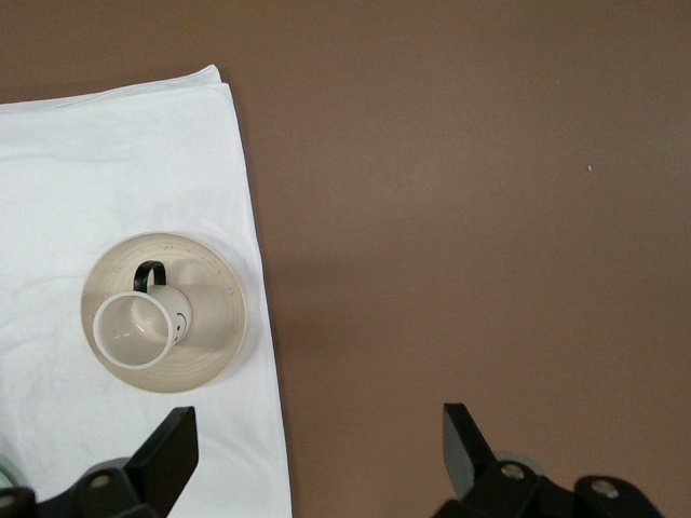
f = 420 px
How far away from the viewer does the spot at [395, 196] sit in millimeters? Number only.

581

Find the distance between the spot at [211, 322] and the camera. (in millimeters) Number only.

588

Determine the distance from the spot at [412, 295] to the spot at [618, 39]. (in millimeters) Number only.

447

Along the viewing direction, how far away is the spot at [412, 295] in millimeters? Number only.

596

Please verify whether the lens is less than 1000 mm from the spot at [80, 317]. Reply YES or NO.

YES.

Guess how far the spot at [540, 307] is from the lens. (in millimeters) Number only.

601

